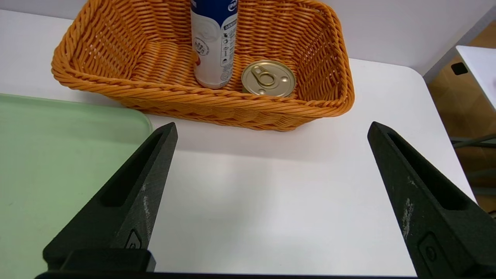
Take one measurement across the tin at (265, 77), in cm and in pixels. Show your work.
True size ≈ 6.8 cm
Edges: (241, 75), (296, 80)
Apparent size = √((296 − 241)² + (80 − 75)²) = 55 px
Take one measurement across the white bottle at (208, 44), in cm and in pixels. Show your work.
True size ≈ 4.8 cm
Edges: (192, 44), (235, 44)
Apparent size = 235 − 192 = 43 px
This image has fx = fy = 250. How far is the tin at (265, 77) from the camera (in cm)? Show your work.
Depth = focal length × true size / apparent size = 250 × 6.8 / 55 = 30.9 cm
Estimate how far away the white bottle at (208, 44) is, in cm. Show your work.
Depth = focal length × true size / apparent size = 250 × 4.8 / 43 = 27.9 cm
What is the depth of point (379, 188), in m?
0.32
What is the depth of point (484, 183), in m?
1.26
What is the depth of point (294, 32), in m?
0.36
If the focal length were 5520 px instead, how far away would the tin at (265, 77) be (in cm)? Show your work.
Depth = focal length × true size / apparent size = 5520 × 6.8 / 55 = 682.5 cm
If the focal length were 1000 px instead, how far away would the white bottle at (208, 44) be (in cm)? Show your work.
Depth = focal length × true size / apparent size = 1000 × 4.8 / 43 = 111.6 cm
